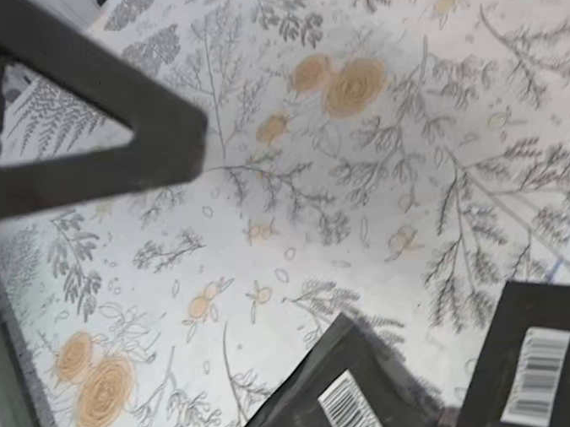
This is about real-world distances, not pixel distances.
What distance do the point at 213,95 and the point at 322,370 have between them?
0.226 metres

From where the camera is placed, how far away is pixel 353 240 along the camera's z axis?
271mm

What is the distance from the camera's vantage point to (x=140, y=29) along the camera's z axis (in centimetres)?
53.0

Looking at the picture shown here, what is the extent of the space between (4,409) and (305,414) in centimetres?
20.7

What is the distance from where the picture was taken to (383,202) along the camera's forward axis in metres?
0.271

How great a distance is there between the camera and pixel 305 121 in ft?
1.110

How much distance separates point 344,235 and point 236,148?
0.113 m

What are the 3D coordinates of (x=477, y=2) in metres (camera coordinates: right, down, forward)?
(0.104, -0.105, 0.301)

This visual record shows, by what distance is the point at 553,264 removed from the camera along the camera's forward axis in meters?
0.202

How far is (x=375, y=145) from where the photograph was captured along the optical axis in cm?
29.3

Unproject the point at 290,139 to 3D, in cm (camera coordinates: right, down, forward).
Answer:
(0.7, -3.8, 33.9)

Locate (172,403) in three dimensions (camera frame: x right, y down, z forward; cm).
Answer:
(-5.1, 8.7, 28.9)

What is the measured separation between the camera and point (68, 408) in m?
0.334

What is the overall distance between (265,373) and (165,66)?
0.276 meters

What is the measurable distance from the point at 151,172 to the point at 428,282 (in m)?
0.131

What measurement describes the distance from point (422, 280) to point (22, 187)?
15.2cm

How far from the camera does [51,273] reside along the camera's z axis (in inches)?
16.31

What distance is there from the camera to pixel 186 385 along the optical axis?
29.0 cm
